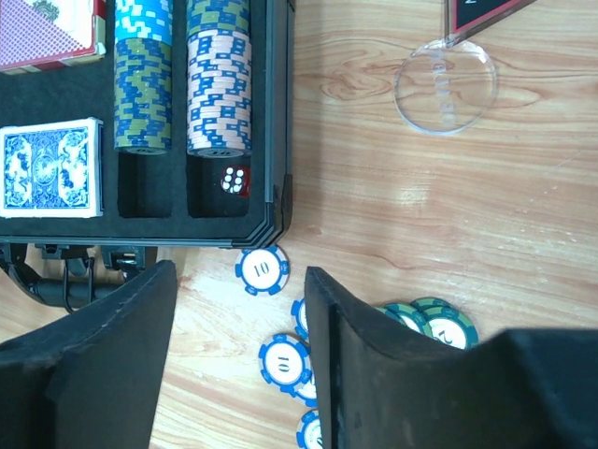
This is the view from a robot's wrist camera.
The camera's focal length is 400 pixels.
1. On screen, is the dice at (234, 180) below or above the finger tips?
Above
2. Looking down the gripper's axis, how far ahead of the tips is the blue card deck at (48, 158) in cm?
13 centimeters
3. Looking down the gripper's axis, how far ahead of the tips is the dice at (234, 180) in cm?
9 centimeters
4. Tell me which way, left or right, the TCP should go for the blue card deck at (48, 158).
Left
